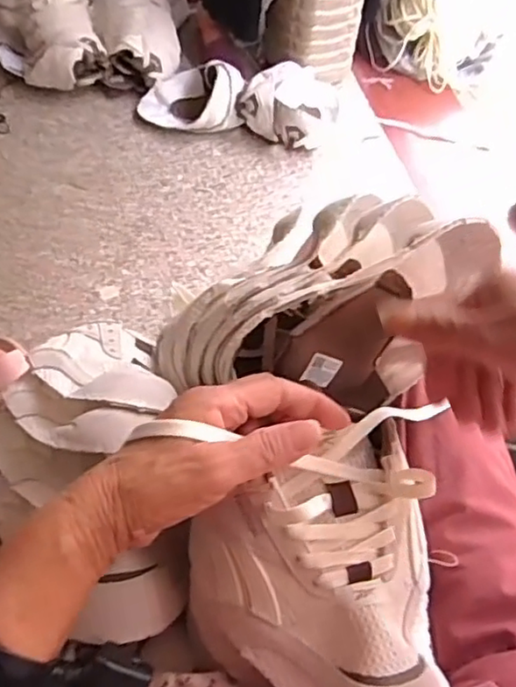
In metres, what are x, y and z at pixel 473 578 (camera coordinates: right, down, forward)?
(0.143, 0.155, 0.396)

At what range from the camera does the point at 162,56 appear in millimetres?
1361

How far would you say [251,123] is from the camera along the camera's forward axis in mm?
1286

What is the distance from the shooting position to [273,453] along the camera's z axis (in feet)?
1.011

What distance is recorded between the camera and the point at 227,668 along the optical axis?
0.353 m

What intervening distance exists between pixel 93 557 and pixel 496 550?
0.271 m

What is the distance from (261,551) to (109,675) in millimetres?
95

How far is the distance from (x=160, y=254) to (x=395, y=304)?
0.848 meters

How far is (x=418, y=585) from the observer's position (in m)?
0.356

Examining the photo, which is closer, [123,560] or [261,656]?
[261,656]

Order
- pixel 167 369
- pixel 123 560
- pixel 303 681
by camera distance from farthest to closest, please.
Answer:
pixel 167 369 → pixel 123 560 → pixel 303 681

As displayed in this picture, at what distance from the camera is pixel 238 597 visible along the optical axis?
331mm

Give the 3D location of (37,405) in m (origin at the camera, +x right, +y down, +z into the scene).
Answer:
(-0.154, 0.045, 0.438)

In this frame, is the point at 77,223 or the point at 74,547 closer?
the point at 74,547

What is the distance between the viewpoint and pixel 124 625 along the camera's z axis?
35.2cm

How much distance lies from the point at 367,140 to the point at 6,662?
51.51 inches

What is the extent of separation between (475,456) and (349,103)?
1158 millimetres

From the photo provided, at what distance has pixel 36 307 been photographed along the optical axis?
1048 millimetres

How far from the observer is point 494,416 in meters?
0.343

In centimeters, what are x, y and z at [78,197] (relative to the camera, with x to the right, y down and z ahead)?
(-33.7, -27.2, 119.8)

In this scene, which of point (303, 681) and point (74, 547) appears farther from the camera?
point (303, 681)

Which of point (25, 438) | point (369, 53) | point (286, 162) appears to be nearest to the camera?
point (25, 438)

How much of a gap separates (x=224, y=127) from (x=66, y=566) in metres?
1.184
